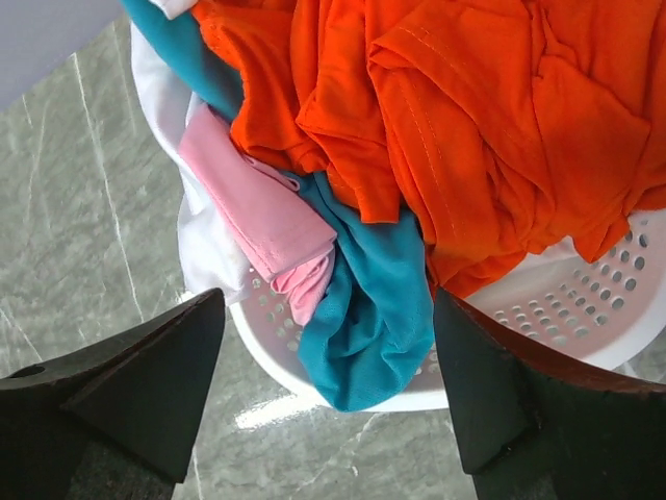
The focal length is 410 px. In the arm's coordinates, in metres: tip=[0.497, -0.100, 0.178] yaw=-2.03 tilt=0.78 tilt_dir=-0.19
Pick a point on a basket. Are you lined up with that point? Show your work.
Basket: at (599, 311)
Where the gripper would land if lowered vertically: (368, 264)
Gap right in the image ≈ 0.122 m
Gap up in the image ≈ -0.025 m
Image right, in the arm's axes = (cos(yaw), sin(yaw)) = (cos(-2.03), sin(-2.03)) = (-0.443, -0.896)
Image up, in the arm's axes = (-sin(yaw), cos(yaw)) = (0.896, -0.443)
Move = gap right × image right + gap up × image up = 0.122 × (-0.443, -0.896) + (-0.025) × (0.896, -0.443) = (-0.076, -0.098) m
Goal = tip + move = (0.497, -0.100) + (-0.076, -0.098) = (0.421, -0.198) m
Distance to move = √((-0.076)² + (-0.098)²) = 0.124 m
Lined up (within 0.02 m)? 0.124 ≥ 0.02, so no
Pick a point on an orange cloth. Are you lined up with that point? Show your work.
Orange cloth: at (512, 115)
Where the gripper would land if lowered vertically: (368, 264)
Gap right in the image ≈ 0.071 m
Gap up in the image ≈ 0.078 m
Image right, in the arm's axes = (cos(yaw), sin(yaw)) = (cos(-2.03), sin(-2.03)) = (-0.443, -0.896)
Image up, in the arm's axes = (-sin(yaw), cos(yaw)) = (0.896, -0.443)
Move = gap right × image right + gap up × image up = 0.071 × (-0.443, -0.896) + 0.078 × (0.896, -0.443) = (0.038, -0.098) m
Goal = tip + move = (0.497, -0.100) + (0.038, -0.098) = (0.535, -0.198) m
Distance to move = √(0.038² + (-0.098)²) = 0.105 m
Lined up (within 0.02 m)? 0.105 ≥ 0.02, so no
